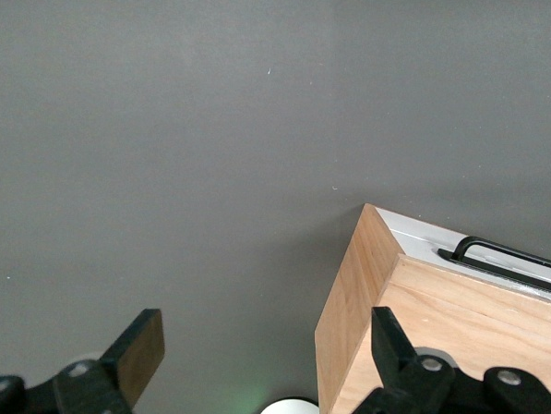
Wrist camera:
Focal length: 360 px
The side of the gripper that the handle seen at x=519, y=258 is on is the right.
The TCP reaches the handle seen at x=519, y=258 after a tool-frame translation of 0.309m right, 0.045m down and 0.298m forward.
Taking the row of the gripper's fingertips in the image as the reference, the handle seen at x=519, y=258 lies above it.
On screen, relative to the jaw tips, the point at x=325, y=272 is higher.
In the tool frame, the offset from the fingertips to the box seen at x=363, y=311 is 0.097m right, 0.100m down and 0.259m forward.
